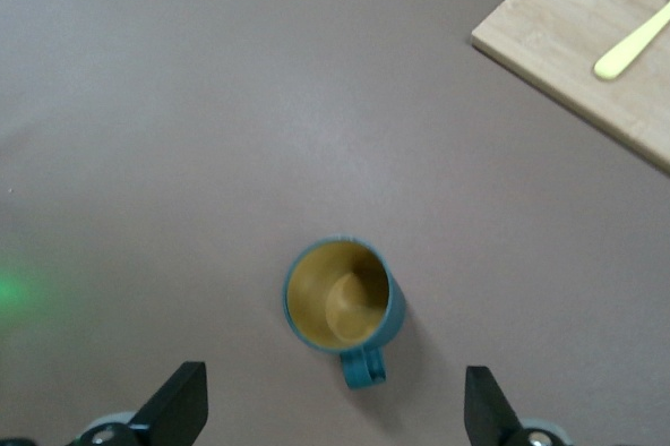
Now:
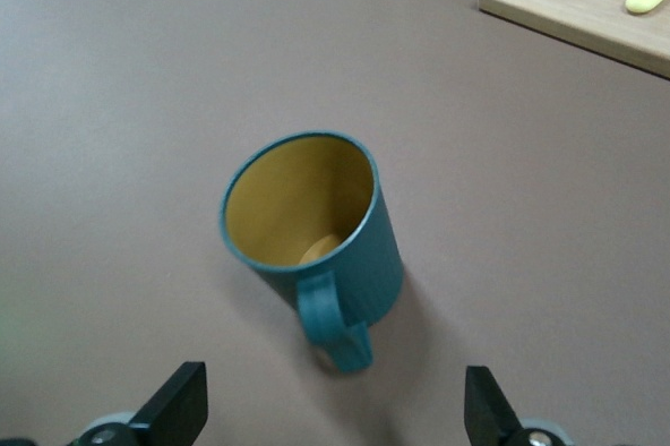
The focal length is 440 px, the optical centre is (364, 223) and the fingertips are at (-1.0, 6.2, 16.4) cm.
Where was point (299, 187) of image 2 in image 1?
[329, 259]
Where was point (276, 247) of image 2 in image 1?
[313, 300]
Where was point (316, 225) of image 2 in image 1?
[339, 272]
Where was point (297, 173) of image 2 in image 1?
[328, 255]
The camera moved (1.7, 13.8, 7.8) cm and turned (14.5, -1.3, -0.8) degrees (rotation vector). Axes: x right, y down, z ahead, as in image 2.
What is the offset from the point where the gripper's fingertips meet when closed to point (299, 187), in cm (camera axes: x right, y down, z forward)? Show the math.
Match in image 1: (329, 259)
Lens distortion: small
With the camera's turn undone = (329, 259) rotated by (-14.5, 1.3, 0.8) degrees = (336, 375)
Disparity in y = 375 - 187 = 188 px
Pixels from centre = 375 - 223 = 152 px
Depth = (focal length · move down - pixels from centre · move ahead) / disparity = (440 · 13.8 - 152 · 7.8) / 188 = (6072 - 1185.6) / 188 = 4886.4 / 188 = 26.0 cm
Right of the camera = (x - centre x) · depth / focal length = (299 - 364) · 26.0 / 440 = -3.8 cm
Down from the camera = (y - centre y) · depth / focal length = (187 - 223) · 26.0 / 440 = -2.1 cm
From the fingertips = (right, down, depth) - fingertips = (-3.8, -2.1, 26.0) - (-1.0, 6.2, 16.4) = (-2.8, -8.3, 9.6) cm
Between the fingers? no
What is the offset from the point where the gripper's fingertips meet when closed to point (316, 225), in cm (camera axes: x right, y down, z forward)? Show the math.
Match in image 1: (339, 272)
Lens distortion: small
With the camera's turn undone = (339, 272) rotated by (-14.5, 1.3, 0.8) degrees = (346, 390)
Disparity in y = 390 - 225 = 165 px
Pixels from centre = 390 - 223 = 167 px
Depth = (focal length · move down - pixels from centre · move ahead) / disparity = (440 · 13.8 - 167 · 7.8) / 165 = (6072 - 1302.6) / 165 = 4769.4 / 165 = 28.9 cm
Right of the camera = (x - centre x) · depth / focal length = (316 - 364) · 28.9 / 440 = -3.2 cm
Down from the camera = (y - centre y) · depth / focal length = (225 - 223) · 28.9 / 440 = 0.1 cm
From the fingertips = (right, down, depth) - fingertips = (-3.2, 0.1, 28.9) - (-1.0, 6.2, 16.4) = (-2.2, -6.1, 12.5) cm
Between the fingers? no
